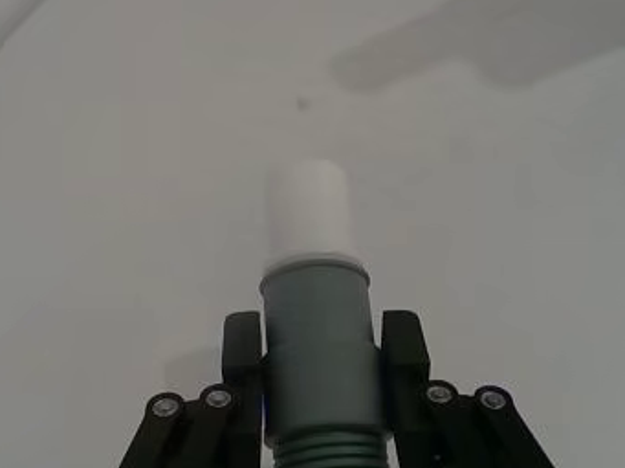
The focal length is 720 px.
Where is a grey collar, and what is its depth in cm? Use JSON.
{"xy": [319, 338], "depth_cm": 15.0}
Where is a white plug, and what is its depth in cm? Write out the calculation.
Pixel: (308, 210)
Edges: (266, 218), (350, 210)
Apparent size = sqrt((350 - 266)**2 + (218 - 210)**2) = 84 px
Actual size ~ 2.1 cm
Distance from the camera = focal length * actual size / apparent size = 720 * 2.1 / 84 = 18.0 cm
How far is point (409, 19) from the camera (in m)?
0.337
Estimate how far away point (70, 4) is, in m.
0.382
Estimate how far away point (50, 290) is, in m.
0.287
